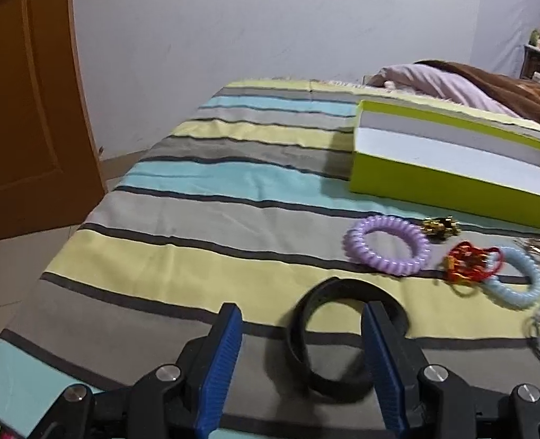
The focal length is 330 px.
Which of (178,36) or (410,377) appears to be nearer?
(410,377)

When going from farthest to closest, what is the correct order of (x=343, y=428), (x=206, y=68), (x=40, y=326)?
(x=206, y=68), (x=40, y=326), (x=343, y=428)

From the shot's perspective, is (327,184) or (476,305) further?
(327,184)

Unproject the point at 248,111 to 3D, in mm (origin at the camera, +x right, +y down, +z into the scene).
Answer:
(-28, -132, 387)

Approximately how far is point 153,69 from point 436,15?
55.17 inches

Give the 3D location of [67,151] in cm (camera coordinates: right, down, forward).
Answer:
(-63.0, -20.8, 85.1)

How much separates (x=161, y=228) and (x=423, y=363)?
182 millimetres

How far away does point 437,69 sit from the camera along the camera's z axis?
0.698 metres

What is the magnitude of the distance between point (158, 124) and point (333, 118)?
41.81 inches

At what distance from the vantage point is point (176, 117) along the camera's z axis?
1257 mm

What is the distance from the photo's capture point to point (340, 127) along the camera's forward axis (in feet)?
1.161

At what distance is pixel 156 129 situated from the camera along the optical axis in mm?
1256

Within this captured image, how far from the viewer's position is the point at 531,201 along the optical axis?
0.199 meters

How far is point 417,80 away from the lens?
680 millimetres

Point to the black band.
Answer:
[332, 355]

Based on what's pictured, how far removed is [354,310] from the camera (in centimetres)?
16.0

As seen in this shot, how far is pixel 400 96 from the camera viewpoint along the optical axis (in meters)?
0.465

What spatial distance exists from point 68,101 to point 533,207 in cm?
103.5
